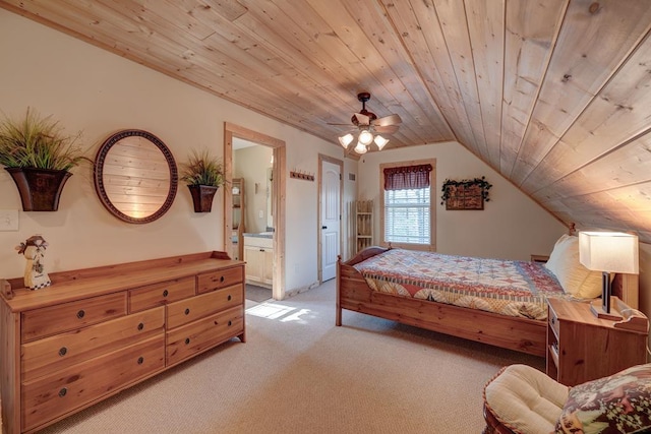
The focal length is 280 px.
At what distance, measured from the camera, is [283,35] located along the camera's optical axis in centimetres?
194

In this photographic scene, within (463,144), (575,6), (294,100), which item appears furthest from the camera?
(463,144)

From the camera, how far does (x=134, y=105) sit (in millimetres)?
2408

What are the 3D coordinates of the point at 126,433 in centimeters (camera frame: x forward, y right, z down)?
(167, -120, 131)

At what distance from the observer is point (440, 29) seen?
4.94 ft

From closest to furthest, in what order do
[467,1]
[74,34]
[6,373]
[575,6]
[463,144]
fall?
[575,6] → [467,1] → [6,373] → [74,34] → [463,144]

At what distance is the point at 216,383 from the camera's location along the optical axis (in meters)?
2.15

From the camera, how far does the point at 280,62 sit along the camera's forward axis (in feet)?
7.63

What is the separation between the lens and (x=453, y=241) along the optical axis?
4984 mm

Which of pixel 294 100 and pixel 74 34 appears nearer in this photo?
pixel 74 34

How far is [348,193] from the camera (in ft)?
18.6

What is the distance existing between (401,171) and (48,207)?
4984mm

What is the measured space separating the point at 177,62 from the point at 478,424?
3553mm

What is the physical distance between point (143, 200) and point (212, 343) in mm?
1423

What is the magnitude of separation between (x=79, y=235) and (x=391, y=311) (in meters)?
2.81

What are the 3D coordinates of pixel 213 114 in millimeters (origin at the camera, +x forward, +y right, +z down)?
(3053, -1245, -1138)

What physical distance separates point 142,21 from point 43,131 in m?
1.02

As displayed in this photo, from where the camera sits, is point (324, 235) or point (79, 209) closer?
point (79, 209)

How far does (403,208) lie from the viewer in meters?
5.50

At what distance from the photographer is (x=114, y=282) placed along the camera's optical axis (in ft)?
6.67

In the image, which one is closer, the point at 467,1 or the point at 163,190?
the point at 467,1

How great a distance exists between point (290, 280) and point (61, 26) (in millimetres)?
3495

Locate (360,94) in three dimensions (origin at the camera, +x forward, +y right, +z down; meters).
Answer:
(2.87, 0.37, -1.28)
